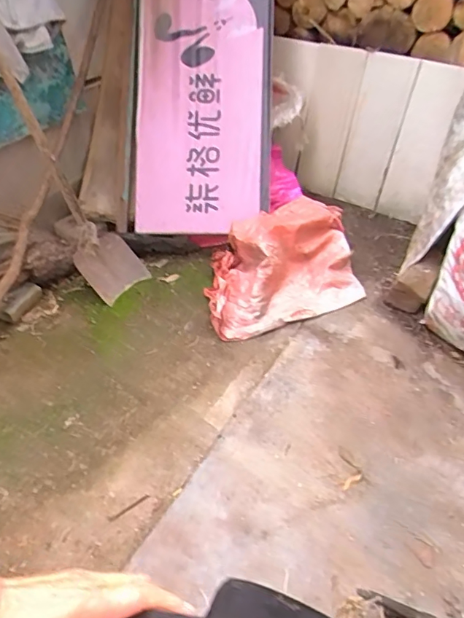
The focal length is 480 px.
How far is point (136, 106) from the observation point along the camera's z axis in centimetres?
182.7

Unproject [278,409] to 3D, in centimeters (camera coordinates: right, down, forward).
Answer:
(12.7, 27.6, 131.5)

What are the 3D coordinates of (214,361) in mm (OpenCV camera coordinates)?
(-53, 160, 1474)

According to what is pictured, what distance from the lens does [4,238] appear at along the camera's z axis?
1692 millimetres

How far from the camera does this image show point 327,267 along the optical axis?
5.743 ft

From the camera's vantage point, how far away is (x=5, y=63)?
4.767 ft

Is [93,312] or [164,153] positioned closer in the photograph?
[93,312]

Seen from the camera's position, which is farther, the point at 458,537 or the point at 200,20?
the point at 200,20

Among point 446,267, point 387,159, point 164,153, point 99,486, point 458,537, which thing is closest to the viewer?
point 458,537

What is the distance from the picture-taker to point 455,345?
4.806ft

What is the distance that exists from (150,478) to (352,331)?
791 millimetres

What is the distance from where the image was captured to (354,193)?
2.23 meters

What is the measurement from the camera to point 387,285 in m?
1.72

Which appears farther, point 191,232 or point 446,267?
point 191,232

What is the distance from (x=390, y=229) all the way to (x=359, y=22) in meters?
0.90

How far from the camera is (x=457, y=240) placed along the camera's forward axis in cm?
145.7

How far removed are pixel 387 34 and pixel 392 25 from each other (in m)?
0.10

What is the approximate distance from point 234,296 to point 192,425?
1.657 feet

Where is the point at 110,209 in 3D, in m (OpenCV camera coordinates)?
(-0.477, -0.391, 1.886)

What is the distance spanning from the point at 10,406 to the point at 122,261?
0.63 m

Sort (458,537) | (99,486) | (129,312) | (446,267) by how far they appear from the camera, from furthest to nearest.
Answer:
(129,312)
(446,267)
(99,486)
(458,537)

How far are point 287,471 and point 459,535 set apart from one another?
0.39m

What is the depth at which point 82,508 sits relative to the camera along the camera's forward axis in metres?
1.14
